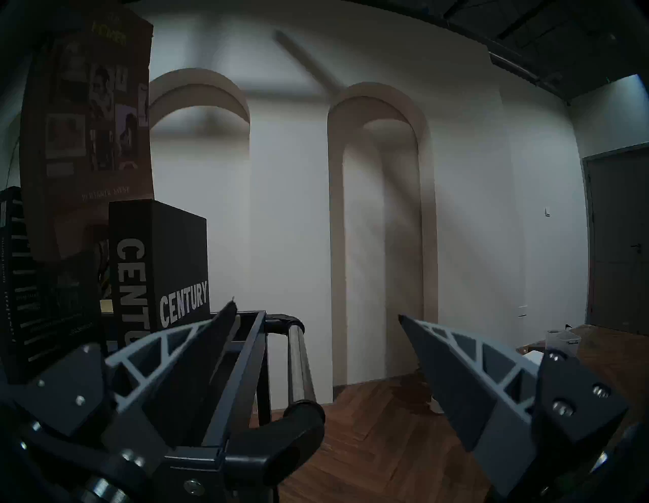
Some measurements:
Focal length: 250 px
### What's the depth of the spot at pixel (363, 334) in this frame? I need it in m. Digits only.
1.80

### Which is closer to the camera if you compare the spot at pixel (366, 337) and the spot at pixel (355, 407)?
spot at pixel (355, 407)

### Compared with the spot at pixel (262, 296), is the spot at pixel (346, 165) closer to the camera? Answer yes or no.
No.

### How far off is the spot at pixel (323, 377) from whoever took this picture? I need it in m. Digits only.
1.53

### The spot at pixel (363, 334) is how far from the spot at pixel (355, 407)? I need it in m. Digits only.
0.50

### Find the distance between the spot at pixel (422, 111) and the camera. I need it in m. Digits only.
1.72

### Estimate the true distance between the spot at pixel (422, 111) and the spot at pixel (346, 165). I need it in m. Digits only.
0.71

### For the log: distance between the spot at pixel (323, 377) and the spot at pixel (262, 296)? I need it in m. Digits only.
0.65

